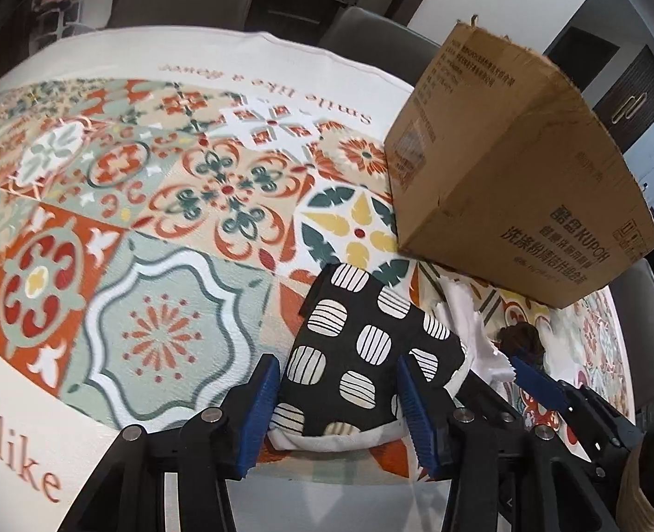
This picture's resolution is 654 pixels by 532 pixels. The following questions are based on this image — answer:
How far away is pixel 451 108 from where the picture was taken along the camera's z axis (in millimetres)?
148

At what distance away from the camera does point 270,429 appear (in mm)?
99

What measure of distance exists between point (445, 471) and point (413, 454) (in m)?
0.076

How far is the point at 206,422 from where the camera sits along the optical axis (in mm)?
69

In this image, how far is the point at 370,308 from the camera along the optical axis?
0.127m

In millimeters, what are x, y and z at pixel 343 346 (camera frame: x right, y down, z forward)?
(7, 33, 115)

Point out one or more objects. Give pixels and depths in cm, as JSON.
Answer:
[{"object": "big brown cardboard box", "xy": [518, 174], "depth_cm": 11.7}, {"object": "crumpled white cloth", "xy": [476, 336], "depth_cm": 15.7}]

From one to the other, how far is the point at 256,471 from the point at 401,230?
164mm

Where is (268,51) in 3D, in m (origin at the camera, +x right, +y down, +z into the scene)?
(-0.093, -0.335, 0.345)

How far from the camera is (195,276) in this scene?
134mm

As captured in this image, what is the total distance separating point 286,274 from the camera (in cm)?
15.2

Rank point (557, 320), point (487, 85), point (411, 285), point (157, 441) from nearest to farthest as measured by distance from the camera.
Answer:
point (157, 441) < point (487, 85) < point (411, 285) < point (557, 320)

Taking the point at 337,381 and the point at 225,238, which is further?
the point at 225,238

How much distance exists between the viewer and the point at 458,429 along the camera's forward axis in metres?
0.065

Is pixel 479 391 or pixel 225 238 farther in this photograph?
pixel 225 238

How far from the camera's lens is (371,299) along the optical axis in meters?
0.129

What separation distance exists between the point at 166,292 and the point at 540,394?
22.8 cm

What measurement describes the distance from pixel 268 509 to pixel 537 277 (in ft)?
0.805
